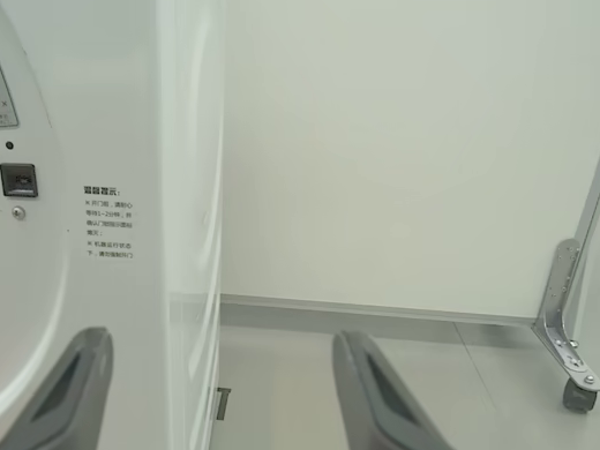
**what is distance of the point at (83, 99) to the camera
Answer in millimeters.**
About 279 mm.

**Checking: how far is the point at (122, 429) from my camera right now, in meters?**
0.354 m from the camera.

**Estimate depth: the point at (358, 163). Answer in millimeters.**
886 mm, roughly.

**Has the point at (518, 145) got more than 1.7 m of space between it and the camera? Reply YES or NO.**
NO

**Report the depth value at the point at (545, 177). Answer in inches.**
Depth: 35.5 in.

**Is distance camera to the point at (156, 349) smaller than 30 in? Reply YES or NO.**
YES

